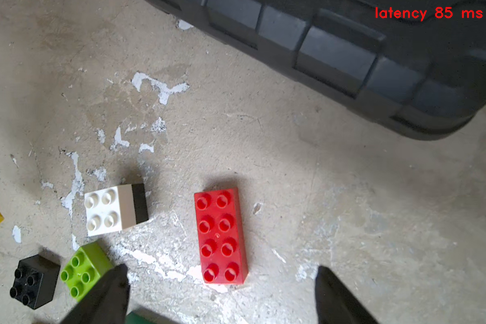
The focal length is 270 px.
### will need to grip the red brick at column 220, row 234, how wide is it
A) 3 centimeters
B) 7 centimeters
A)

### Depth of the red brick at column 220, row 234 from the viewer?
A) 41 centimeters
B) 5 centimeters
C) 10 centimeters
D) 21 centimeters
D)

